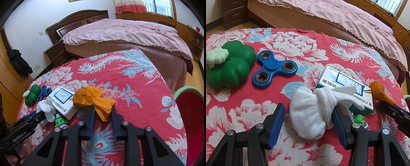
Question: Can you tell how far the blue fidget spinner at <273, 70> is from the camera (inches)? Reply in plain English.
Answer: The blue fidget spinner at <273, 70> sits 5.9 in from the camera.

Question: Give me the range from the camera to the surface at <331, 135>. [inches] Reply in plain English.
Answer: The camera's distance to the surface at <331, 135> comes out to 4.7 in.

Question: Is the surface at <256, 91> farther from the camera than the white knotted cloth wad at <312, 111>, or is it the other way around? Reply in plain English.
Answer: Between the surface at <256, 91> and the white knotted cloth wad at <312, 111>, the object deeper in the scene is the surface at <256, 91>.

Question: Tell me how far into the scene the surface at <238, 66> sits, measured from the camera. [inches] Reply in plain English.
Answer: Relative to the camera, the surface at <238, 66> sits at a depth of 4.6 in.

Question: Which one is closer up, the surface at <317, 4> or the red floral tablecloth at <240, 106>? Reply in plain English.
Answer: Of the two, the surface at <317, 4> and the red floral tablecloth at <240, 106>, the one nearest the camera is the red floral tablecloth at <240, 106>.

